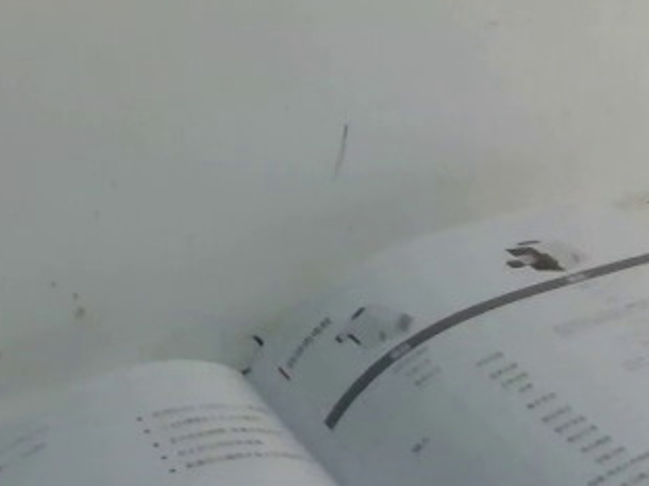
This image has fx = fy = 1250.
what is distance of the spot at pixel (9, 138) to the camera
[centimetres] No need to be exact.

51 centimetres.

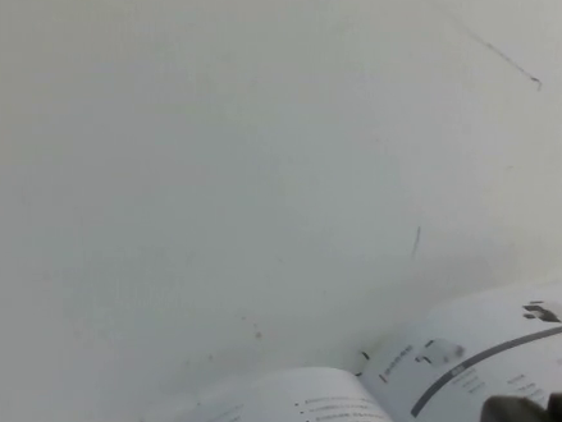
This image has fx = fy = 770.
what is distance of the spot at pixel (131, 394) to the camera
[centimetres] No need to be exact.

58 centimetres.

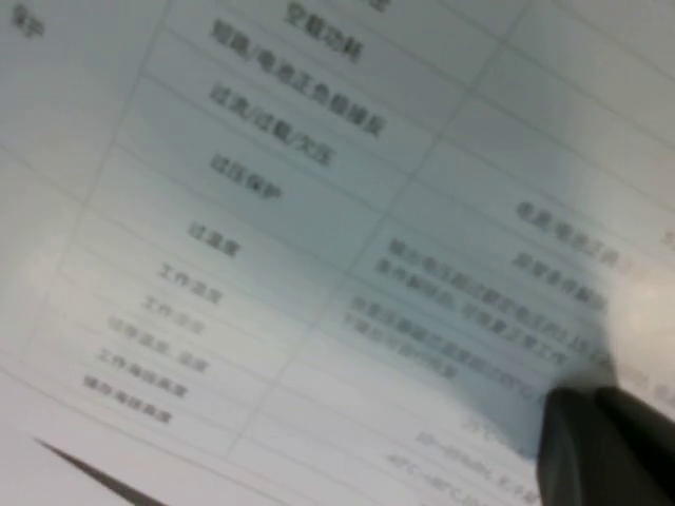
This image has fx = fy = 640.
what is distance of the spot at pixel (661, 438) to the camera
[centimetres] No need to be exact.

10 centimetres.

